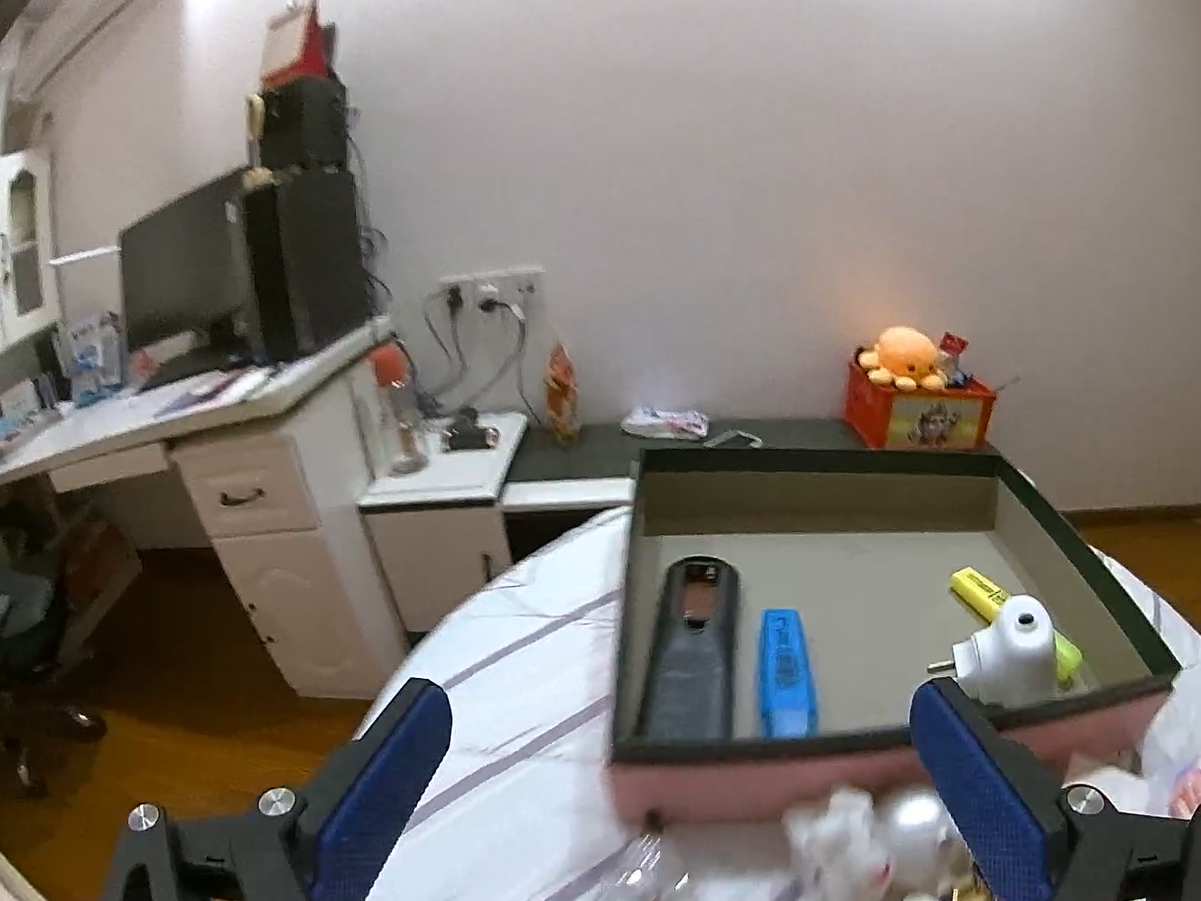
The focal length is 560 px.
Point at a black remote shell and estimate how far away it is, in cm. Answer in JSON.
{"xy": [694, 651], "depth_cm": 27.1}
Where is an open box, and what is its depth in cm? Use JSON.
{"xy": [816, 459], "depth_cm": 37.0}
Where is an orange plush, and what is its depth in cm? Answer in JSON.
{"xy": [916, 380], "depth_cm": 110.3}
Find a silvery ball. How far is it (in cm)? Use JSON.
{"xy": [911, 822], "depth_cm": 16.4}
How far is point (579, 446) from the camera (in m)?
1.205
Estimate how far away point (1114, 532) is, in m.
1.589
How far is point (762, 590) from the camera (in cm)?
32.8
